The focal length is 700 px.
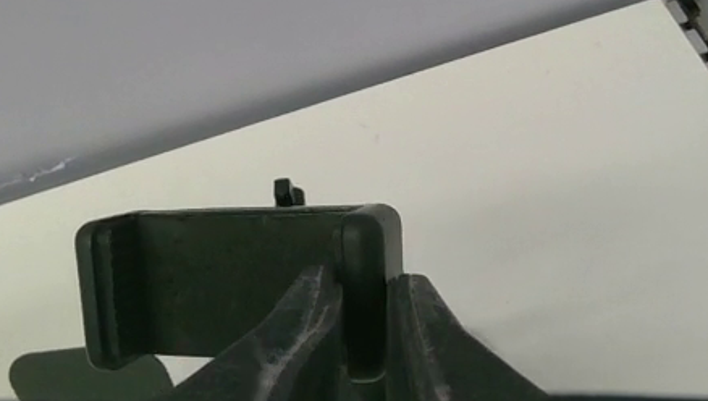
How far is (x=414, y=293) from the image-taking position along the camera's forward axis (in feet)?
0.420

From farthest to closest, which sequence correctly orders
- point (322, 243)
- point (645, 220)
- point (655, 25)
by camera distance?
point (655, 25)
point (645, 220)
point (322, 243)

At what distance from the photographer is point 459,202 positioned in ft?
1.379

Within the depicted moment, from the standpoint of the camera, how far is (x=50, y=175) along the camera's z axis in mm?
505

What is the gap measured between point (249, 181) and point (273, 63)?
0.080 m

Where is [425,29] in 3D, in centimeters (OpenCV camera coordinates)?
(4.9, -11.4, 46.7)

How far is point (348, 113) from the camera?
47.3 centimetres

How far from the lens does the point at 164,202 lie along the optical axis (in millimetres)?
467

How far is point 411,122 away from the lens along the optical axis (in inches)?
18.09

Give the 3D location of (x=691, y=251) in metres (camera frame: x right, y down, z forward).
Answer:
(0.184, 0.028, 0.374)

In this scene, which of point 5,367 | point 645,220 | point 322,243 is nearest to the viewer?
point 322,243

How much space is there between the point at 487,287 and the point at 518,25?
0.197m

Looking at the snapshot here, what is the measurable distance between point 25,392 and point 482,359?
0.765 feet

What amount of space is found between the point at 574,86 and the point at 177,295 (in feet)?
1.164

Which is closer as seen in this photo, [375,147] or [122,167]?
[375,147]

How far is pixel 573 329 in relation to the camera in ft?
1.201

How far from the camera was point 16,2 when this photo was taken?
0.387 m

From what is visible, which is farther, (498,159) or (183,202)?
(183,202)

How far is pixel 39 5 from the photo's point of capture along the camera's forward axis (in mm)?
392

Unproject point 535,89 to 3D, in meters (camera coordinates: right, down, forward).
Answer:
(0.119, -0.072, 0.453)

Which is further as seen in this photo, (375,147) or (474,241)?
(375,147)

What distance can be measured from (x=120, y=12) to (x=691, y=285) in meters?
0.353
